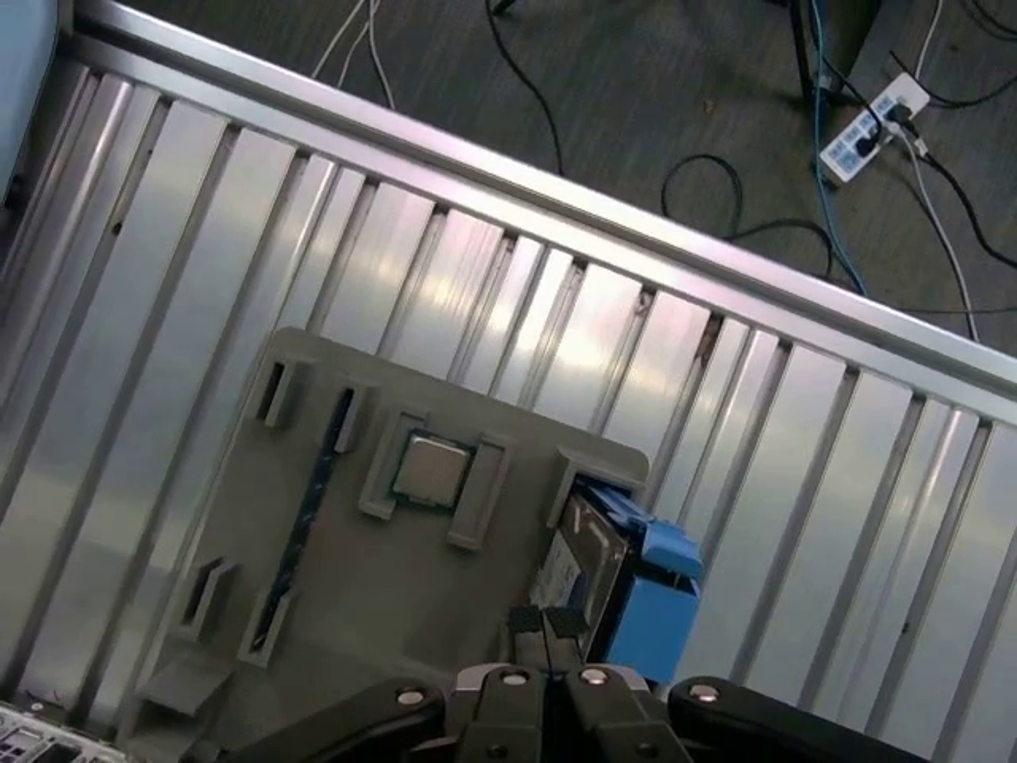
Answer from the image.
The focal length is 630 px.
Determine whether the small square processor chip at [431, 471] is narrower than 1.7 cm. Nope.
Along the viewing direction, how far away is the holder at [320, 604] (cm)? About 32.4 cm.
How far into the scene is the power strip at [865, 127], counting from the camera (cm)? About 117.9 cm.
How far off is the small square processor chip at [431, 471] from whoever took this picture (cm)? About 31.8 cm.
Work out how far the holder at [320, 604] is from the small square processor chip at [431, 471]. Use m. About 0.091 m.
